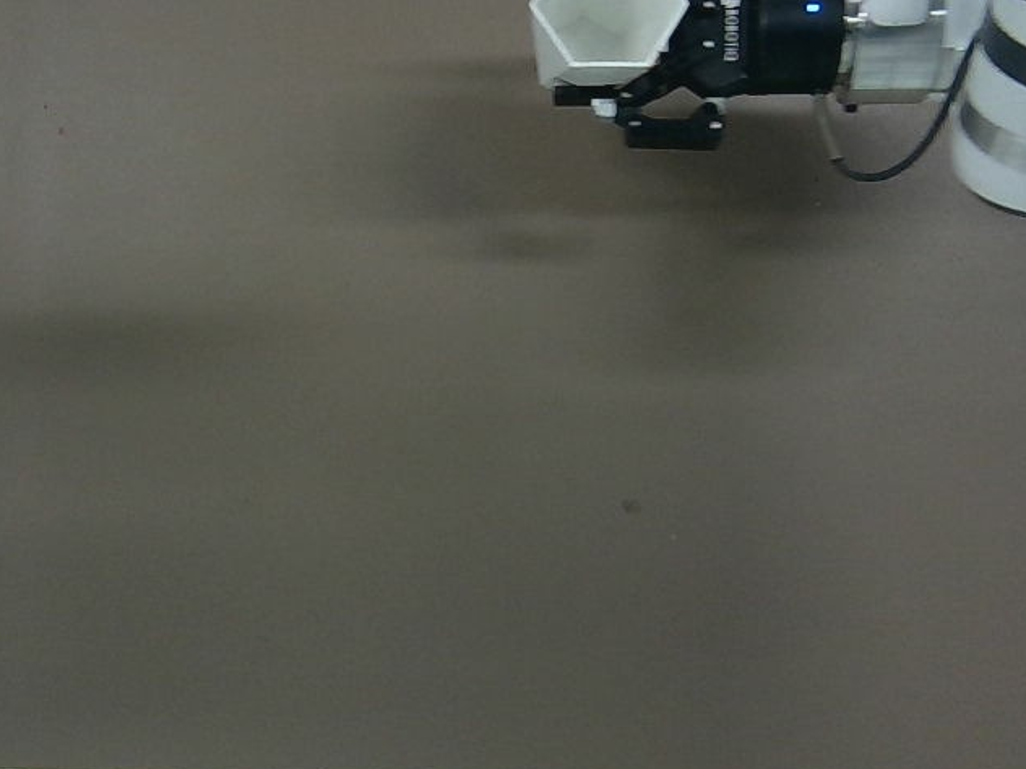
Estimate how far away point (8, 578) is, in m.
0.835
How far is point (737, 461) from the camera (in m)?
0.841
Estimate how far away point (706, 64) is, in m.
0.681
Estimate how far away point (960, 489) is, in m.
0.841
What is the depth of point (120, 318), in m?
0.847
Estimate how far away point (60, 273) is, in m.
0.850
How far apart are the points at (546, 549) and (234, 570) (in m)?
0.237
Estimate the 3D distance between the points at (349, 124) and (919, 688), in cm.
60.6
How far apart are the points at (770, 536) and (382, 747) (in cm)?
33.1
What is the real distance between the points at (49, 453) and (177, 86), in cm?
29.9
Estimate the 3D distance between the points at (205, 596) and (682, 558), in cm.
36.2
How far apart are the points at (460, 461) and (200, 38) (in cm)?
38.7
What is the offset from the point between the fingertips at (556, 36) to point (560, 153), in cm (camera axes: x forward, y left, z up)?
14.7, -2.0, -6.1
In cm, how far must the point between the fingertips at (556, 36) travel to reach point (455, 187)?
18.0
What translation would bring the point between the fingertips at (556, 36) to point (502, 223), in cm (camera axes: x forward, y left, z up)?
14.4, 2.5, -11.5
